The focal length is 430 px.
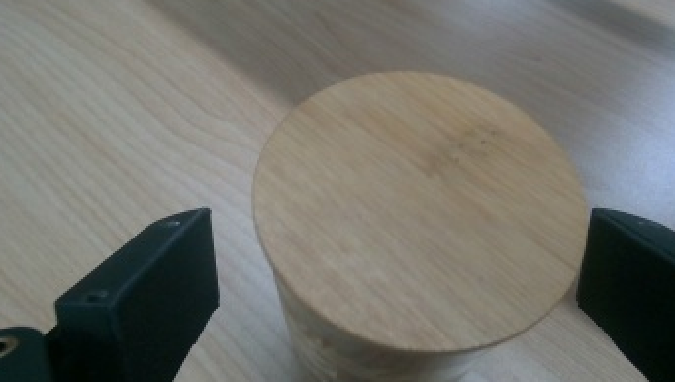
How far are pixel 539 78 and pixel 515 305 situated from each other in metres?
0.19

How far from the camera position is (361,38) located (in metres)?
0.24

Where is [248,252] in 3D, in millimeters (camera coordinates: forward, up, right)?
(169, -24, -34)

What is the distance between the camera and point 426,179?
0.10m

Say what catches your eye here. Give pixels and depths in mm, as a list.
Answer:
- small jar [418, 208]: 92 mm

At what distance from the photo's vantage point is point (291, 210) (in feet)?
0.30

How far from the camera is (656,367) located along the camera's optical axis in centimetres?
7.2

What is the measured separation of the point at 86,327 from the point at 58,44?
0.23 m

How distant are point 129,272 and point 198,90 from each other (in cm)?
16.7

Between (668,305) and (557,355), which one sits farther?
(557,355)

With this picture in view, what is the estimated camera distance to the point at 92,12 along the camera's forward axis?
0.841 ft

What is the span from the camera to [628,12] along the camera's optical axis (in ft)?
0.87

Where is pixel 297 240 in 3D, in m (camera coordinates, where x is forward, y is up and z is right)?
(0.088, -0.010, -0.008)

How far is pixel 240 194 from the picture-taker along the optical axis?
0.603 feet

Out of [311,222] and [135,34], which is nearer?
[311,222]

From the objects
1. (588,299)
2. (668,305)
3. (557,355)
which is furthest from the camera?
(557,355)

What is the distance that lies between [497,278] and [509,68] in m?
0.18

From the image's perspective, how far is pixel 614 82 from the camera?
22.6 centimetres
